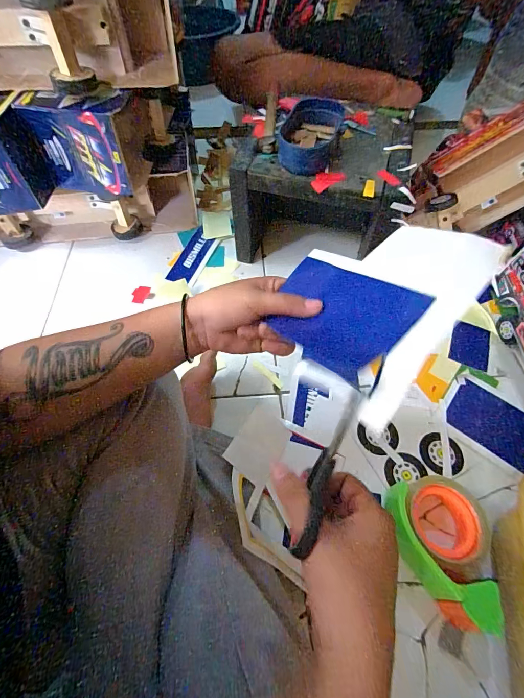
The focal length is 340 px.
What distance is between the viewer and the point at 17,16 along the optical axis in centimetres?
42.4

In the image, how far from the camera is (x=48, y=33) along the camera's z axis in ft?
1.435

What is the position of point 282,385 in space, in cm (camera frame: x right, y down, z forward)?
(3.2, 5.6, 55.1)

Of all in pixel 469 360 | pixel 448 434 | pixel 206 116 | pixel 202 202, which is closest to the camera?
pixel 448 434

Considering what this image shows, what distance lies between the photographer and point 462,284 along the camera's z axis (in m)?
0.232

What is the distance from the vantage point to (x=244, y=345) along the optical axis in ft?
1.003

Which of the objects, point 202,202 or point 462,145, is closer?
point 462,145

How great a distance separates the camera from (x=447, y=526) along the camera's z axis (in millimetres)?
448

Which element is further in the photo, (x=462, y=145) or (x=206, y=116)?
(x=206, y=116)

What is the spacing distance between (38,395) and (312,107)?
580 millimetres

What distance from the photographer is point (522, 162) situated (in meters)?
0.567

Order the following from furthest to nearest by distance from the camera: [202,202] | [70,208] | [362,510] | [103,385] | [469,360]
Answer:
[202,202]
[70,208]
[469,360]
[103,385]
[362,510]

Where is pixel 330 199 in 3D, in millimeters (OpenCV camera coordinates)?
(105, -232, 509)

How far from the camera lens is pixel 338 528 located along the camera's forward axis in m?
0.218

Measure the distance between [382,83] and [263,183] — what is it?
0.525 metres

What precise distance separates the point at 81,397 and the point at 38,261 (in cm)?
55.1

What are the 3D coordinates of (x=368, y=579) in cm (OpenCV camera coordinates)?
(6.1, 13.1, 20.6)

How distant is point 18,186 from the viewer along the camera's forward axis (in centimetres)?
50.2

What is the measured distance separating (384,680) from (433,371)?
0.453 metres

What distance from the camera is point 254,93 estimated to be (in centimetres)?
82.1

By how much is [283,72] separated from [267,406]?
30.82 inches

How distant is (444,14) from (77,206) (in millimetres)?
909
